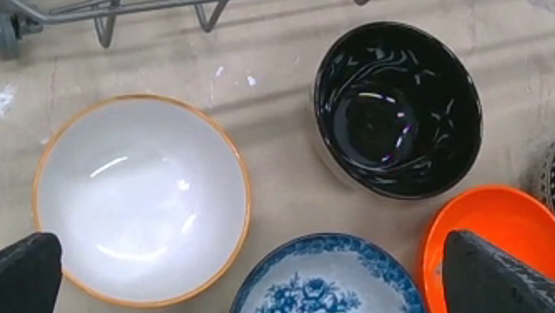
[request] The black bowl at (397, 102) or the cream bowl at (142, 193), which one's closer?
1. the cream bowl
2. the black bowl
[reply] 1
